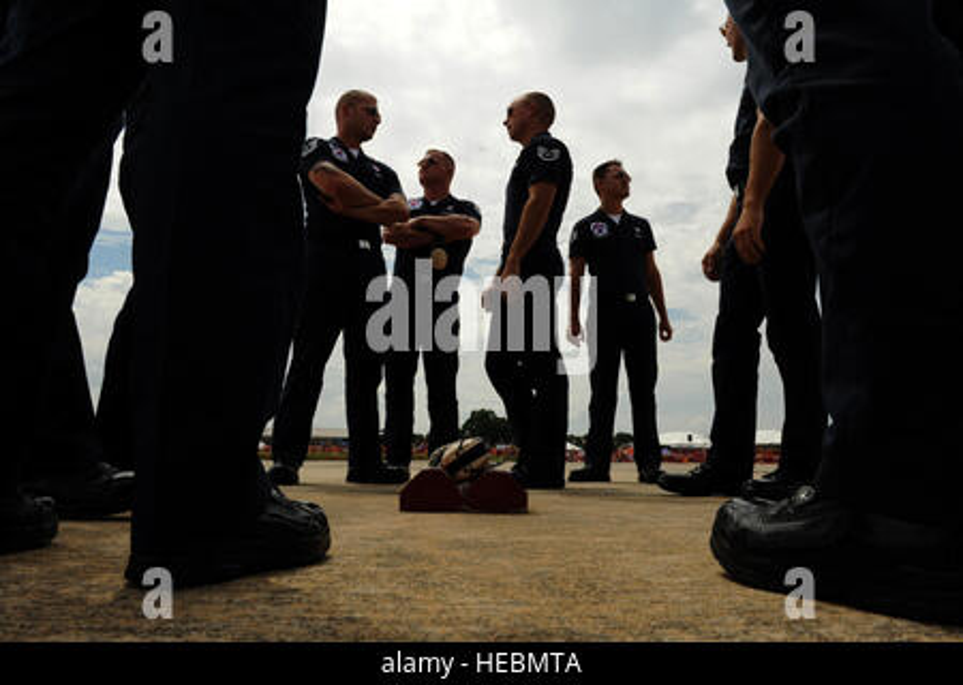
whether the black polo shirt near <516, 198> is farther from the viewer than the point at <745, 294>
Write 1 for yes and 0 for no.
1

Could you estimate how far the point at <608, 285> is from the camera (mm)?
Around 5207mm

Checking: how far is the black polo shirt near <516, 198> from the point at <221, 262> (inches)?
Around 116.1in

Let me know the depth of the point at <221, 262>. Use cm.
Around 173.7cm

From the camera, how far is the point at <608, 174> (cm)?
Around 552.5cm

